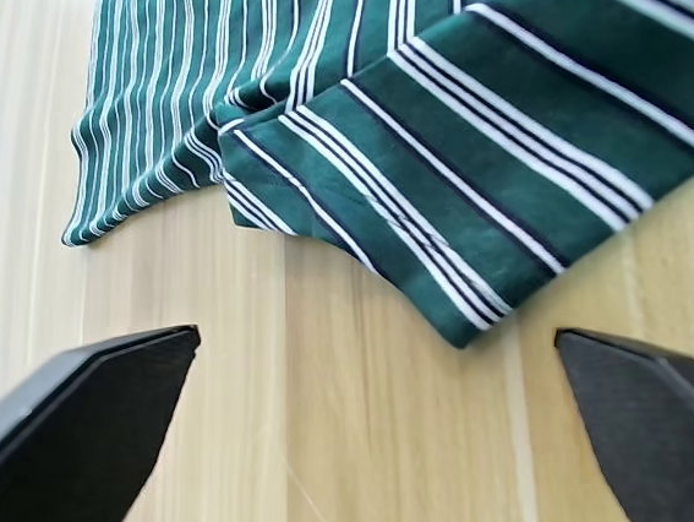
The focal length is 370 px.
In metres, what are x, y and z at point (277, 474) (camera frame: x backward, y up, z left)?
(-0.152, -0.091, 0.030)

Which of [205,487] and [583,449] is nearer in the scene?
[583,449]

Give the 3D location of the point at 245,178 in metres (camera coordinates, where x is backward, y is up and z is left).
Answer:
(-0.165, 0.035, 0.043)

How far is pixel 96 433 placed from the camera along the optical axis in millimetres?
62

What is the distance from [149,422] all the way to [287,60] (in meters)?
0.15

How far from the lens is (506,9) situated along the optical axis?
10.4cm

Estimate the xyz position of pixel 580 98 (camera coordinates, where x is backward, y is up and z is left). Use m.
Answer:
(-0.099, 0.043, -0.062)

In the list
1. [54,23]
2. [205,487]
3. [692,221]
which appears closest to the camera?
[692,221]

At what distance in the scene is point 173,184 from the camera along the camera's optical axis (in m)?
0.22

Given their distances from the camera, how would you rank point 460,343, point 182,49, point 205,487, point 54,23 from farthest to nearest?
point 54,23 > point 182,49 > point 205,487 > point 460,343

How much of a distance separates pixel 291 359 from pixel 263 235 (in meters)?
0.06

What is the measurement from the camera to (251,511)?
6.24 inches

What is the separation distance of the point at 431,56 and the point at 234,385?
0.16m

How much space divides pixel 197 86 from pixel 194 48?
0.089 ft

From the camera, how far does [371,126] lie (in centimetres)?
13.2

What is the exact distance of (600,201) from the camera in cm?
9.5

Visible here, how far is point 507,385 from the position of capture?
0.10 meters

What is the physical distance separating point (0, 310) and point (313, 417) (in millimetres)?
448

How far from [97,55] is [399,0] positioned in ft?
0.98

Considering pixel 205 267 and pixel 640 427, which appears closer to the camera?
pixel 640 427

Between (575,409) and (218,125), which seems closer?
(575,409)

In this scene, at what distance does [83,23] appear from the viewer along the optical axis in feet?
1.18

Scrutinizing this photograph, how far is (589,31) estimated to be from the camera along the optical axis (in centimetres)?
9.5
